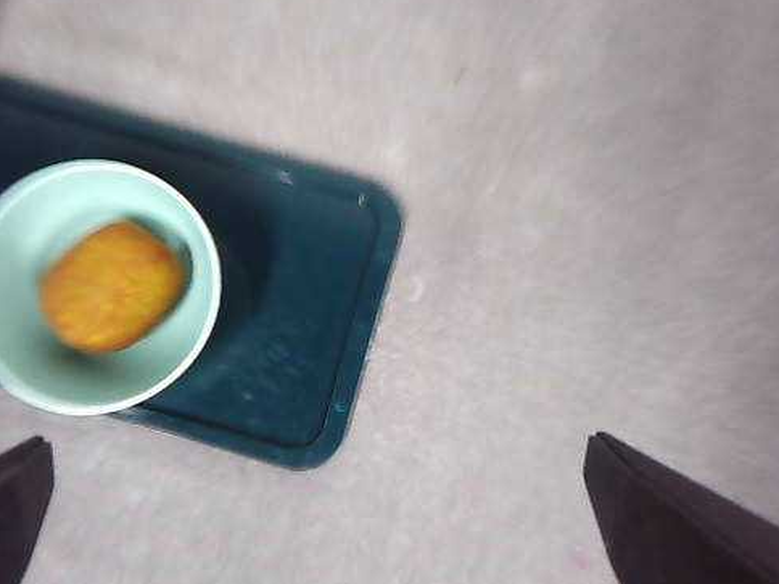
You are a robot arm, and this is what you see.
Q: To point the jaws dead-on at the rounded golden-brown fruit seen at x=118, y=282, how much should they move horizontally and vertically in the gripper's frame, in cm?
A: Left 9.8 centimeters, then down 5.5 centimeters
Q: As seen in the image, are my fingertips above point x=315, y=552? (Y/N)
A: Y
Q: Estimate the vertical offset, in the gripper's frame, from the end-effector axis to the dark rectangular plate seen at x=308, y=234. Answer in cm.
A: Down 4.8 centimeters
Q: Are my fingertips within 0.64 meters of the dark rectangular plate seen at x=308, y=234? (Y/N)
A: Y
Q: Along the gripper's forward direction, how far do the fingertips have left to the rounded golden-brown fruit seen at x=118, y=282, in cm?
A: 22.7 centimeters
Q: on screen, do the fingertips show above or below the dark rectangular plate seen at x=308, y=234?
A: Below
